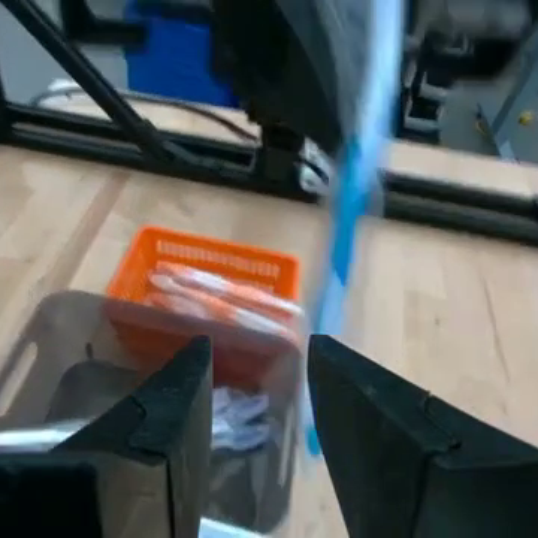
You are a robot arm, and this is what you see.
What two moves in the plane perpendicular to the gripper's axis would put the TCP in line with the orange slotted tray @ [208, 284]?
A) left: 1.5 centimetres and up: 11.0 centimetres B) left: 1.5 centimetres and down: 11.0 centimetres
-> B
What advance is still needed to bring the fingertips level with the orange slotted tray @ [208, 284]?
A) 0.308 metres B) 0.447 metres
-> A
